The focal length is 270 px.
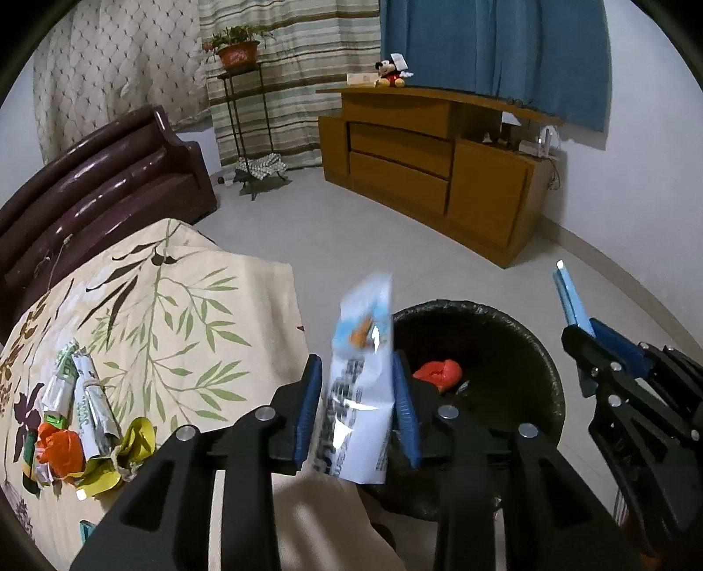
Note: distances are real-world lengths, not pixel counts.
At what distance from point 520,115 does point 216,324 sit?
104.6 centimetres

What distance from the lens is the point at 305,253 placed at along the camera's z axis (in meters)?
1.23

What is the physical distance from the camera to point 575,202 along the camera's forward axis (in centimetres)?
101.4

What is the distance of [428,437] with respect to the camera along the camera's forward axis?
0.07 meters

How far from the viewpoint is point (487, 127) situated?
37.14 inches

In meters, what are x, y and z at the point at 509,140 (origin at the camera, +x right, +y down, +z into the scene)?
(0.679, -0.681, 0.900)

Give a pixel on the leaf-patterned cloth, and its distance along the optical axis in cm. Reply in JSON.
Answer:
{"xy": [176, 303], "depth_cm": 19.3}

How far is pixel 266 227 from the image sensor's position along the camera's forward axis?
1422mm

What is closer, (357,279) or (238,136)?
(357,279)

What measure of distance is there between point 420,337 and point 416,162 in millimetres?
1055

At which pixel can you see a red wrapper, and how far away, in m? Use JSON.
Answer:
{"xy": [438, 372], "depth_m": 0.347}

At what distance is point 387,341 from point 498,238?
1.11 meters

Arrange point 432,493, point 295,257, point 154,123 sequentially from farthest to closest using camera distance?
point 154,123
point 295,257
point 432,493

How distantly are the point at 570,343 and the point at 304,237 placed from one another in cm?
129.8

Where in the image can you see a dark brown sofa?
[88,185]

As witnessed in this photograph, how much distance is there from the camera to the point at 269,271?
24.3cm

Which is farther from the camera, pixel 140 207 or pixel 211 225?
pixel 211 225

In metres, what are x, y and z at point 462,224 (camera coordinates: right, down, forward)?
(0.485, -0.321, 1.129)

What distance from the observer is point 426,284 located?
103.6cm

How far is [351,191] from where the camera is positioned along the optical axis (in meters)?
1.65

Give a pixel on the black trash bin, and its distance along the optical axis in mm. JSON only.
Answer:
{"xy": [534, 352], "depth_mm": 254}
